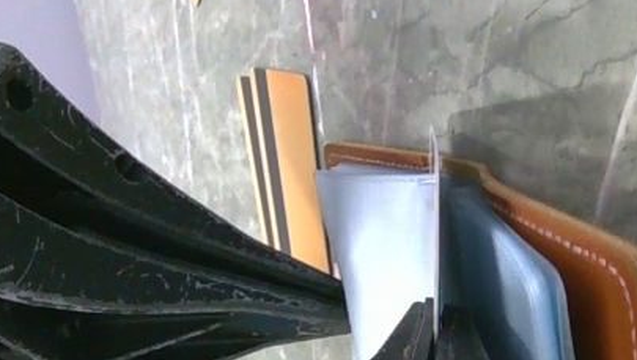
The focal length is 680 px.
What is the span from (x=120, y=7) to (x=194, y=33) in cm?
17.1

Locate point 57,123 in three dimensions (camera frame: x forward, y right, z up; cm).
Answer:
(18.0, -6.0, 1.3)

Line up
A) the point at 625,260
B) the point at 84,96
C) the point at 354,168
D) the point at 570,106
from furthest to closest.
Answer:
the point at 84,96 > the point at 354,168 > the point at 570,106 > the point at 625,260

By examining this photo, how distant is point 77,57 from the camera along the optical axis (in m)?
0.699

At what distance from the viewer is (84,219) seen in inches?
7.29

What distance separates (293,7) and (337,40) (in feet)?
0.108

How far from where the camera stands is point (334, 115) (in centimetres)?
22.3

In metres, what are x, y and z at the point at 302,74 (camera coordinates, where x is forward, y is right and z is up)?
(0.238, -0.004, 0.035)

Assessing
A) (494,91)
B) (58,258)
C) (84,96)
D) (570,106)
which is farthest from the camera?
(84,96)

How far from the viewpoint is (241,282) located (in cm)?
19.8

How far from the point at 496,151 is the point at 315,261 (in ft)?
0.408

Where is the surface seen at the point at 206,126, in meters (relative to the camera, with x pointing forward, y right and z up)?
(0.364, -0.053, 0.026)

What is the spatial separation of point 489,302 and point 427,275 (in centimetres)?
3.7

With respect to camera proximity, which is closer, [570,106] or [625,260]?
[625,260]

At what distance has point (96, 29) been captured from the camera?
60.7cm

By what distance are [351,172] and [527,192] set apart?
2.48 inches

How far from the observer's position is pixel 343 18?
20.4 cm

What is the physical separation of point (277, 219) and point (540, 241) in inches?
7.09

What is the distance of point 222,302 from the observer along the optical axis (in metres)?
0.193

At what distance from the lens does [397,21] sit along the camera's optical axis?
0.579 feet

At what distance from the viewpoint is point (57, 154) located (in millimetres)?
177

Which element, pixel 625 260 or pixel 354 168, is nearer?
pixel 625 260
